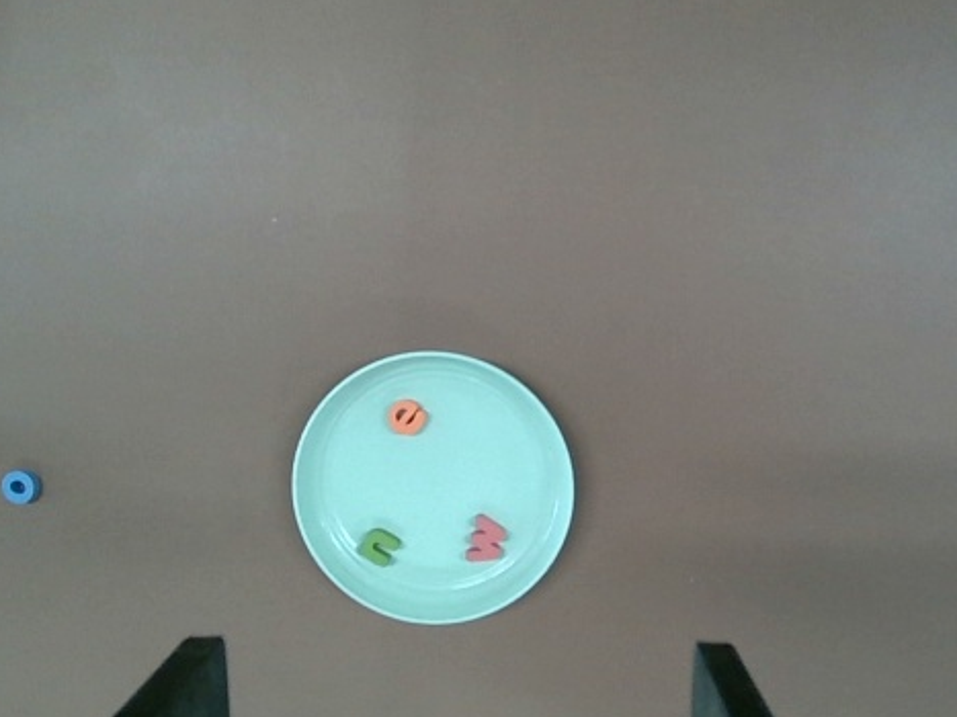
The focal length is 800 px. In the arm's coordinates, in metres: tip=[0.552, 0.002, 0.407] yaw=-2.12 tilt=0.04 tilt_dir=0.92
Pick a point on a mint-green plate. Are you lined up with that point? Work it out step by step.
Mint-green plate: at (488, 455)
Spot straight below the gripper: (520, 395)
Error right in the picture ≈ -0.024 m
Error up in the picture ≈ -0.045 m
Picture right, in the arm's axes = (cos(yaw), sin(yaw)) = (cos(-2.12), sin(-2.12)) = (-0.522, -0.853)
Picture up, in the arm's axes = (-sin(yaw), cos(yaw)) = (0.853, -0.522)
Move = error right × picture right + error up × picture up = -0.024 × (-0.522, -0.853) + (-0.045) × (0.853, -0.522) = (-0.026, 0.044) m
New position = tip + move = (0.552, 0.002) + (-0.026, 0.044) = (0.526, 0.046) m
Distance to move = √((-0.026)² + 0.044²) = 0.051 m
Lined up (within 0.02 m)? 0.051 ≥ 0.02, so no
